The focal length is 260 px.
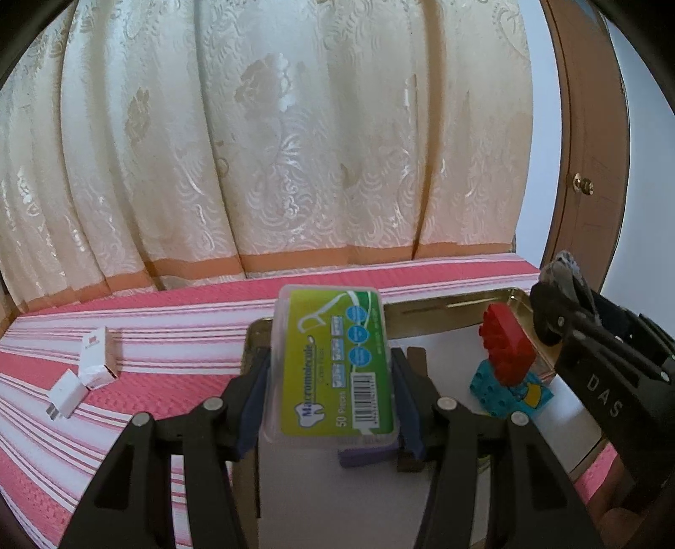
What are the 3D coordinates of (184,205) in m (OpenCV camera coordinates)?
(-0.190, -0.108, 0.285)

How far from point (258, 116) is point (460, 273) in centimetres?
36.7

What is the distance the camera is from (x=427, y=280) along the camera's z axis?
35.7 cm

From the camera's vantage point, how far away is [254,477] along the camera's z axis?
5.09 inches

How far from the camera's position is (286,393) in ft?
0.30

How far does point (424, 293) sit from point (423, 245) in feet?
0.35

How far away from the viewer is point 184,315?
28.9 centimetres

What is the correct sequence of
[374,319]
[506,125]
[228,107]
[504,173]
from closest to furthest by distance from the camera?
[374,319] < [228,107] < [506,125] < [504,173]

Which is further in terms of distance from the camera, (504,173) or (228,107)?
(504,173)

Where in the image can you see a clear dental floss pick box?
(333, 363)

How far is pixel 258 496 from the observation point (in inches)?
4.73

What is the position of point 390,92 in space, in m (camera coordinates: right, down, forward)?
(0.078, -0.253, 0.255)

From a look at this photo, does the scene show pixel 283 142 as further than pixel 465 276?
No

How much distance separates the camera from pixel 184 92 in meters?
0.20

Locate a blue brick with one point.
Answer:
(502,391)

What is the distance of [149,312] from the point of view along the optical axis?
29.2 centimetres

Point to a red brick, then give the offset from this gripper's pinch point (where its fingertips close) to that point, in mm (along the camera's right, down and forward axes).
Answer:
(506, 346), offset (125, 6, 17)

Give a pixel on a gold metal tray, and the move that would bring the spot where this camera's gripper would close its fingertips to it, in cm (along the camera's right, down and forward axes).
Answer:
(443, 308), offset (10.9, -1.6, 9.9)

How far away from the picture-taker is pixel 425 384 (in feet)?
0.28

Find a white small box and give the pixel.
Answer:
(96,357)

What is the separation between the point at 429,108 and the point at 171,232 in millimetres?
401

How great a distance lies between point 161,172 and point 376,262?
13.46 inches

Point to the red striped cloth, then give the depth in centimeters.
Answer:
(169, 338), 25.2 centimeters
